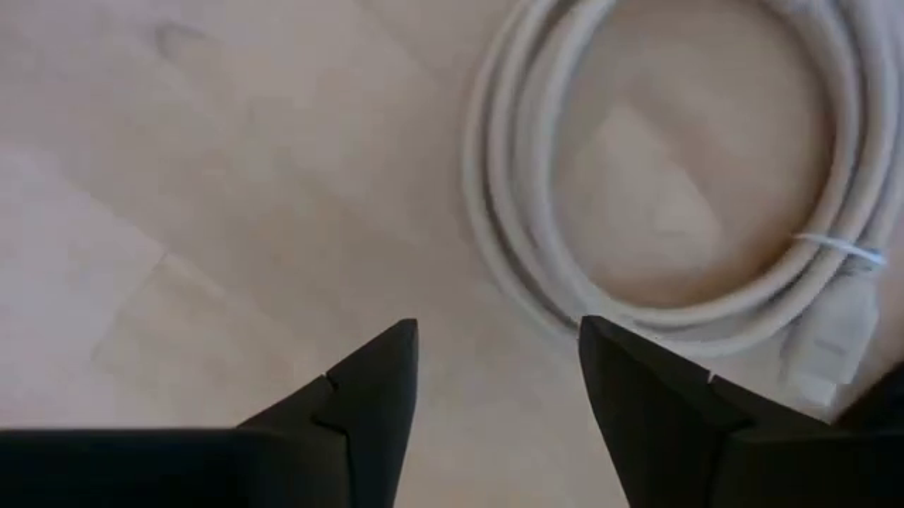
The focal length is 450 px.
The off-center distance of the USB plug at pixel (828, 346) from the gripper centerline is 141 millimeters to the right.
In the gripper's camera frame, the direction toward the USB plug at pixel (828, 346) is down.
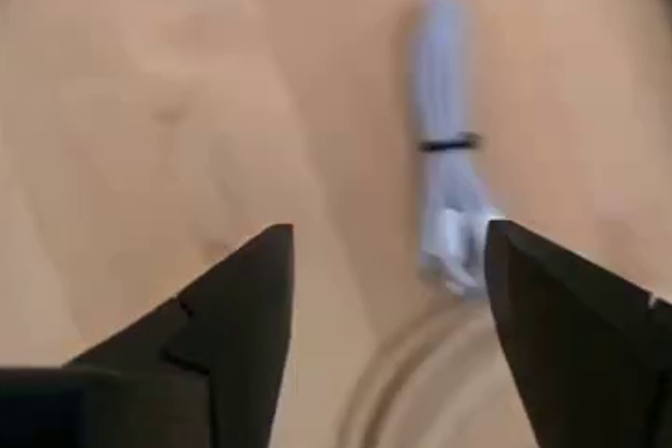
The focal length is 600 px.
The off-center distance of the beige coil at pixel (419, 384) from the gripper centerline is 22 millimeters to the right.
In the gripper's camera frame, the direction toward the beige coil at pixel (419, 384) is down.
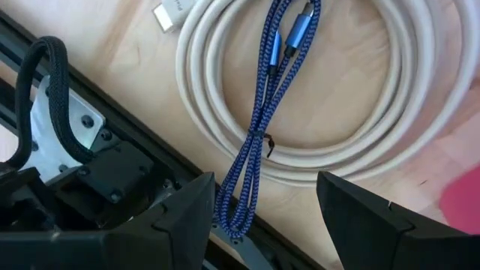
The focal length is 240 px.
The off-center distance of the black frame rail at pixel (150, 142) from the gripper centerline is 71 millimeters to the left.
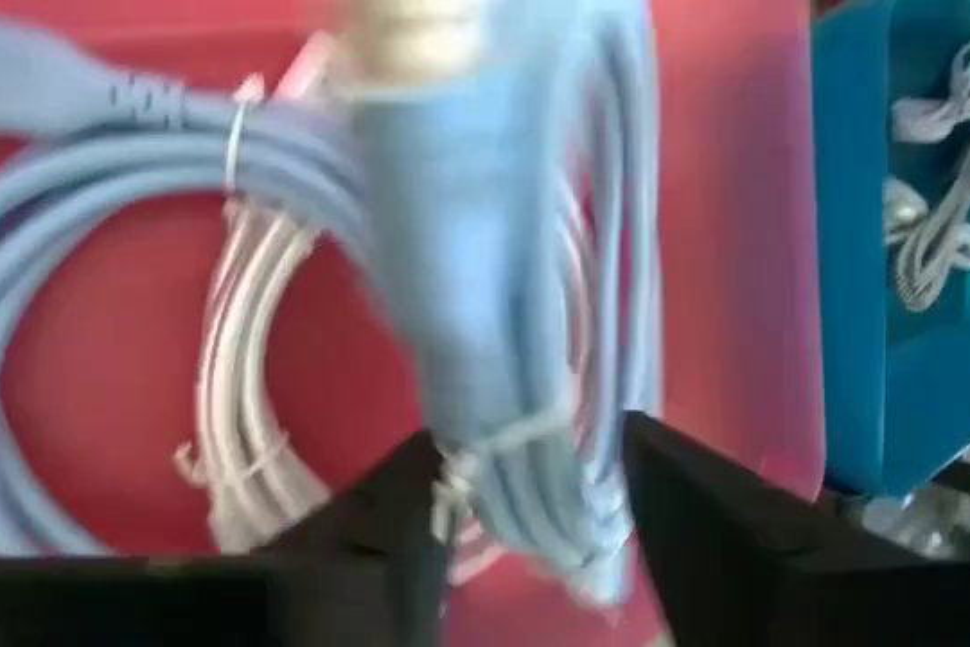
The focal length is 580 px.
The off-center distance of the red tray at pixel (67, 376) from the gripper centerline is 109 millimeters to the left.
